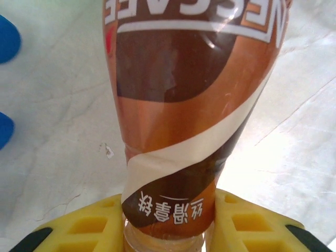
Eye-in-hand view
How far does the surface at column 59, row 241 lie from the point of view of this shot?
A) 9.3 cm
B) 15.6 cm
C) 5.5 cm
C
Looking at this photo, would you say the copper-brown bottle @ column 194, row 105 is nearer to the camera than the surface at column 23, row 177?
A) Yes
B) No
A
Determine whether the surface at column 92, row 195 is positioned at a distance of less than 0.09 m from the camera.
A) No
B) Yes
A
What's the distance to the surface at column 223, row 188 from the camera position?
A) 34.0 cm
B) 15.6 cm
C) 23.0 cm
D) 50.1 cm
B
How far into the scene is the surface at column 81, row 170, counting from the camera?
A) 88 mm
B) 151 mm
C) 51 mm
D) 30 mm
B
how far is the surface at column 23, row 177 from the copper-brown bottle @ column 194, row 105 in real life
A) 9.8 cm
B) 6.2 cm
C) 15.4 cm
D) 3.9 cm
C
